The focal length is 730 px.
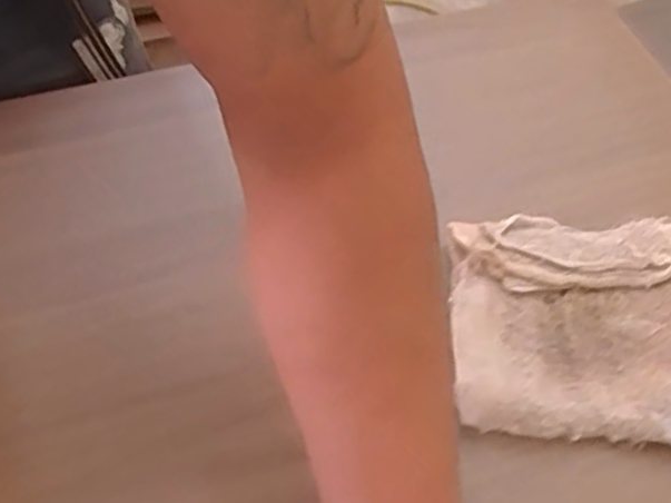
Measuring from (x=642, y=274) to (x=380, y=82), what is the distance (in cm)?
23.4

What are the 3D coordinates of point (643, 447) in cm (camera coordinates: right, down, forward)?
(17.0, 10.9, 40.4)

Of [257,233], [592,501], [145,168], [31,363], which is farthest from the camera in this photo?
[145,168]

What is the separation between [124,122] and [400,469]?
355mm

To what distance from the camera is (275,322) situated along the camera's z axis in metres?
0.333

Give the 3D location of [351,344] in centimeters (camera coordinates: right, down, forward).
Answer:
(0.7, 3.9, 30.6)

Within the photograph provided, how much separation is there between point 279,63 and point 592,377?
26.2 cm

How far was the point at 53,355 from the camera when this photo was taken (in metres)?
0.438

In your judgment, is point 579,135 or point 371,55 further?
point 579,135

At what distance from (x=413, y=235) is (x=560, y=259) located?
0.573 feet

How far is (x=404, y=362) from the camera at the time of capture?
30.4 cm

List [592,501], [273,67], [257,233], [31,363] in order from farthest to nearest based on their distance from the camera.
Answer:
1. [31,363]
2. [592,501]
3. [257,233]
4. [273,67]

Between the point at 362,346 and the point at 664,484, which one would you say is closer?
the point at 362,346

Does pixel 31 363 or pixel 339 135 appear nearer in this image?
pixel 339 135

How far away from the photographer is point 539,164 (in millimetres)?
565

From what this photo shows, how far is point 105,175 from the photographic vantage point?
0.521 m

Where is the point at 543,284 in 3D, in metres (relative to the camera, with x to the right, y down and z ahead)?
(0.126, 0.020, 0.442)

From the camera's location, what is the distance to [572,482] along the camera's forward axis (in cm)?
39.6

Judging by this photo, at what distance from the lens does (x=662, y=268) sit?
1.439ft

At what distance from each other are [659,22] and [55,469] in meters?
0.624

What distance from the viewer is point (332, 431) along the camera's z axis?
315mm

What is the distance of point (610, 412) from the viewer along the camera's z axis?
404 millimetres

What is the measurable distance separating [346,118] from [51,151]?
0.316 metres
